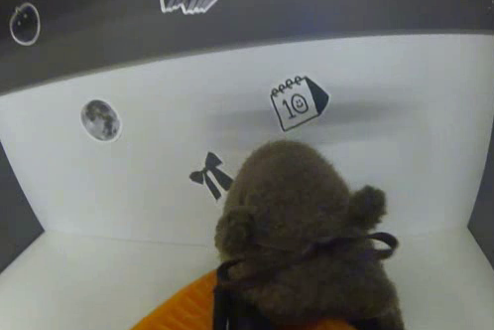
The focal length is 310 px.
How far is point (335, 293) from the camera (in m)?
0.102
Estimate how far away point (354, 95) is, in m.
0.215
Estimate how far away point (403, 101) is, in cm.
21.0
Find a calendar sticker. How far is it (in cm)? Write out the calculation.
Location: (299, 101)
Edge pixels: (275, 112), (322, 88)
Size in the image = sqrt((322 - 275)**2 + (112 - 88)**2) = 53 px
True size ~ 4.0 cm
Distance from the camera = focal length * true size / size in the image = 310 * 4.0 / 53 = 23.4 cm
